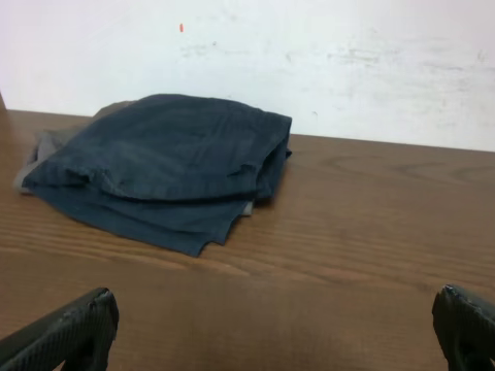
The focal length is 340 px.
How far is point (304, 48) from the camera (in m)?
0.52
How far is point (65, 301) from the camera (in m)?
0.28
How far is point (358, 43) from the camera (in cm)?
50.9
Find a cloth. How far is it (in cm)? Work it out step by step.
Pixel: (161, 171)
Opposite edges: (72, 139), (273, 195)
Size in pixels = √((273 - 72)² + (195 - 139)²) = 209 px
Actual size ≈ 24.2 cm
Depth = focal length × actual size / size in pixels = 340 × 24.2 / 209 = 39.4 cm
